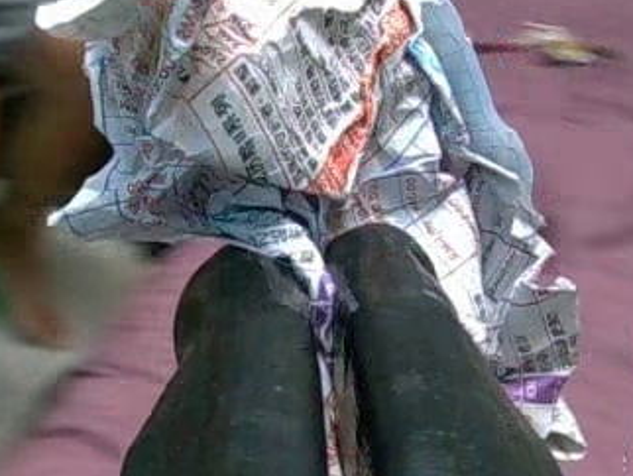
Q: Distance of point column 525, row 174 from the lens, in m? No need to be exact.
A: 0.13 m, roughly.
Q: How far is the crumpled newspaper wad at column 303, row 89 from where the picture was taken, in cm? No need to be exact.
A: Maybe 10 cm.
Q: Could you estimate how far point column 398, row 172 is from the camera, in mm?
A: It's 112 mm away.
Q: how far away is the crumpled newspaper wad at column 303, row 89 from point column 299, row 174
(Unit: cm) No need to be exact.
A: Close to 1 cm.
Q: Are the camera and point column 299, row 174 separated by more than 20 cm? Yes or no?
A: No.
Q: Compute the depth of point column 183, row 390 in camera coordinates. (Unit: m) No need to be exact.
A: Approximately 0.07 m.
